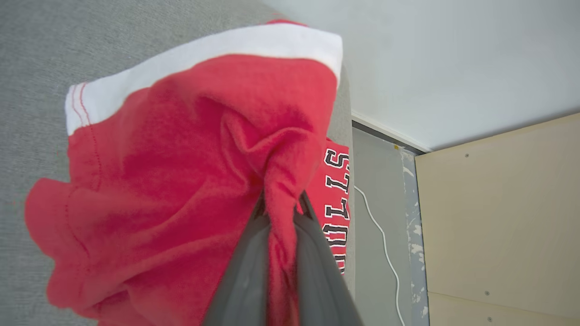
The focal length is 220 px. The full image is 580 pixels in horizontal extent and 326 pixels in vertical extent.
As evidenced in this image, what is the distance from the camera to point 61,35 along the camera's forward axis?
0.167m

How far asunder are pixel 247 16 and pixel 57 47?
21.2 centimetres

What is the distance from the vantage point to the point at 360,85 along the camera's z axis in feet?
2.071

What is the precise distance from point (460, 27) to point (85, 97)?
64.0cm

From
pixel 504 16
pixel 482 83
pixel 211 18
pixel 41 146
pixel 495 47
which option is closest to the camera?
pixel 41 146

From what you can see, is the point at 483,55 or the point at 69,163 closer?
the point at 69,163

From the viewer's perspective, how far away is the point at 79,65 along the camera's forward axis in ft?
0.559

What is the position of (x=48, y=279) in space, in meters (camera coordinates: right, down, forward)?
(-0.163, 0.068, 0.141)

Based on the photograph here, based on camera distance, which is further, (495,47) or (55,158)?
(495,47)

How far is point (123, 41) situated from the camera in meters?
0.193

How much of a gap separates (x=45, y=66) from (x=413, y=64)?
2.172 feet

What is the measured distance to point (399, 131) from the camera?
0.859m

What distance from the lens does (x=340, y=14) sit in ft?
1.449

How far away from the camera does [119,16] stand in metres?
0.196

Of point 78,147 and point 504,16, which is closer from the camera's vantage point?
point 78,147

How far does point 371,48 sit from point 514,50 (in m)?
0.327

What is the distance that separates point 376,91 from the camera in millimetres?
650

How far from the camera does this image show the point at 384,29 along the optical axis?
467 mm

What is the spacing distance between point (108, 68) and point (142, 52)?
34 mm

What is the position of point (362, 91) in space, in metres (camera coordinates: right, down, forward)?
(0.217, -0.262, 0.656)

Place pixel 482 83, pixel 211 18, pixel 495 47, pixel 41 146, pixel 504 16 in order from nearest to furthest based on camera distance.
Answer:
pixel 41 146
pixel 211 18
pixel 504 16
pixel 495 47
pixel 482 83

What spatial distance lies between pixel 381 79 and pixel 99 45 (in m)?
0.612

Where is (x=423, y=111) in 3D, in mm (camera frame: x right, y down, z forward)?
(445, -228, 729)
